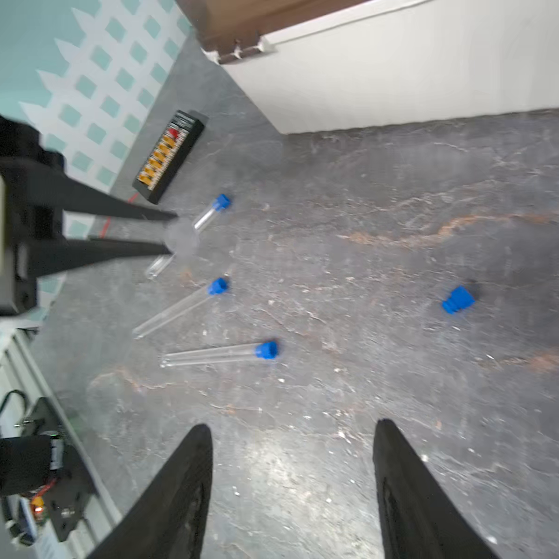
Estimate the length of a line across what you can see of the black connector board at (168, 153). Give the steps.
Physical span ~ 14.2 cm
Opposite edges: (143, 195), (192, 115)
Apparent span = sqrt((192 - 143)**2 + (195 - 115)**2) = 94 px
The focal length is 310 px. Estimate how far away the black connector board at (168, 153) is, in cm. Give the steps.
Distance = focal length * physical span / apparent span = 310 * 14.2 / 94 = 46.8 cm
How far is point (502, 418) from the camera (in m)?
0.21
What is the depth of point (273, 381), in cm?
31.0
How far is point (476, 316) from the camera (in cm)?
24.1
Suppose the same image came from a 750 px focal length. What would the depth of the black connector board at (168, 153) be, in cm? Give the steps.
Distance = focal length * physical span / apparent span = 750 * 14.2 / 94 = 113.3 cm
